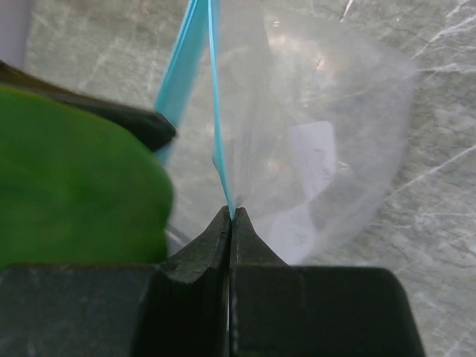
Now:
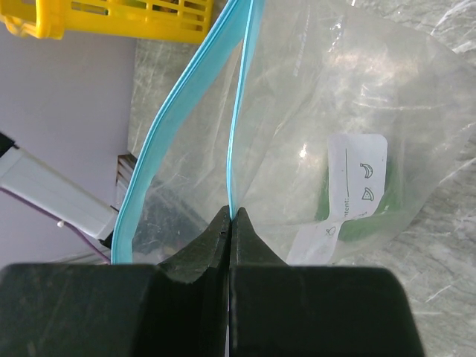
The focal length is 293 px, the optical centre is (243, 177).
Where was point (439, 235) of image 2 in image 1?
[402, 227]
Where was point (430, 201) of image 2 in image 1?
[398, 198]
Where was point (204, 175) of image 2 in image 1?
hidden
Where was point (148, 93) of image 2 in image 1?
[59, 38]
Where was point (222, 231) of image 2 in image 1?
on the gripper
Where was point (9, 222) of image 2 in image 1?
out of view
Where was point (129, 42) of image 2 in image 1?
out of view
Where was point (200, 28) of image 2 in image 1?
out of view
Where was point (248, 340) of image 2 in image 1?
on the gripper
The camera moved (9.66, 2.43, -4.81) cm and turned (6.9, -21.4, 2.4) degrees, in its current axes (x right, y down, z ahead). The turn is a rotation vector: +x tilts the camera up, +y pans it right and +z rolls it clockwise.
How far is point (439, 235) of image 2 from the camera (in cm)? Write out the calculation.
In image 1: (402, 227)
Lens distortion: small
Corrected for the turn = (402, 227) rotated by (-6.9, 21.4, -2.4) degrees = (606, 278)
Shift in x = 606 − 439 = 167 px
Pixels from centre = 606 − 243 = 363 px
Depth = (focal length × move right − pixels from centre × move ahead) ÷ shift = (293 × 9.66 − 363 × (-4.81)) ÷ 167 = (2830.38 − (-1746.03)) ÷ 167 = 4576.41 ÷ 167 = 27.4 cm
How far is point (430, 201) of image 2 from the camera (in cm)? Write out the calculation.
In image 1: (398, 198)
Lens distortion: small
Corrected for the turn = (398, 198) rotated by (-6.9, 21.4, -2.4) degrees = (591, 237)
Shift in x = 591 − 430 = 161 px
Pixels from centre = 591 − 243 = 348 px
Depth = (focal length × move right − pixels from centre × move ahead) ÷ shift = (293 × 9.66 − 348 × (-4.81)) ÷ 161 = (2830.38 − (-1673.88)) ÷ 161 = 4504.26 ÷ 161 = 28.0 cm
